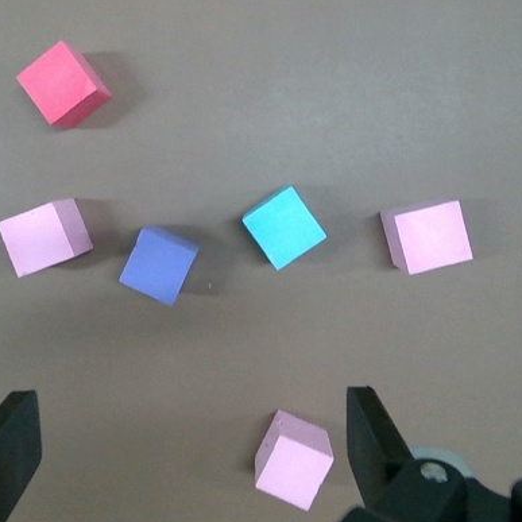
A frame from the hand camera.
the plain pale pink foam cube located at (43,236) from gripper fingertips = 0.40 m
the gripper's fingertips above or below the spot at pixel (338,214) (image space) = below
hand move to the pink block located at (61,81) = 0.15 m left, then 0.14 m up, then 0.36 m forward
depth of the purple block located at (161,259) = 0.51 m
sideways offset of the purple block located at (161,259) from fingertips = 0.05 m left
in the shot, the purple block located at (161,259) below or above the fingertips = above
